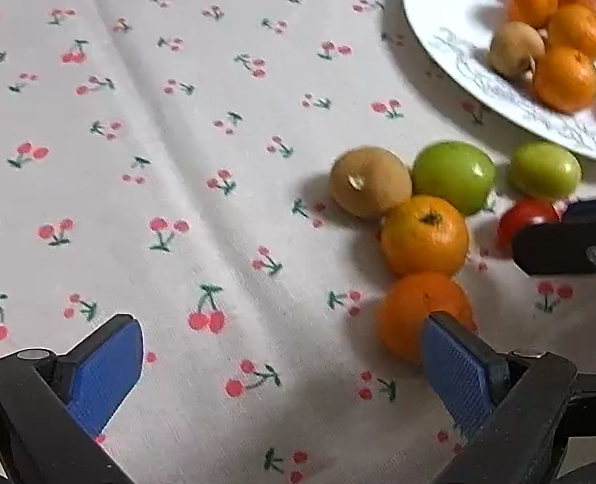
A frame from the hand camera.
The spot at pixel 465,83 vs the spot at pixel 399,221, which is nearer the lens? The spot at pixel 399,221
If I'm looking through this camera, how far away is the spot at pixel 81,237? [centimeters] 21.8 centimeters
depth of the spot at pixel 360,271
[centimeters] 21.9 centimeters
the depth at the spot at pixel 496,233? [centimeters] 22.6 centimeters
Distance of the spot at pixel 357,51 from the lens? [centimeters] 29.2 centimeters
Guess how far the spot at pixel 492,52 is from the lens. [centimeters] 27.3 centimeters
